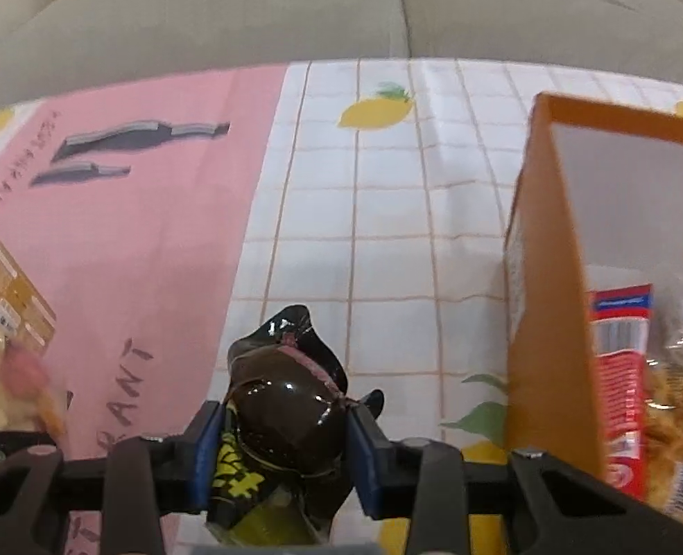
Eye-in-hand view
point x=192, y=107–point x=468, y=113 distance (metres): 0.244
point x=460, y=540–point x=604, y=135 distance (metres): 0.227
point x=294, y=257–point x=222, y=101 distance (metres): 0.212
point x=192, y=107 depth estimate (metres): 0.445
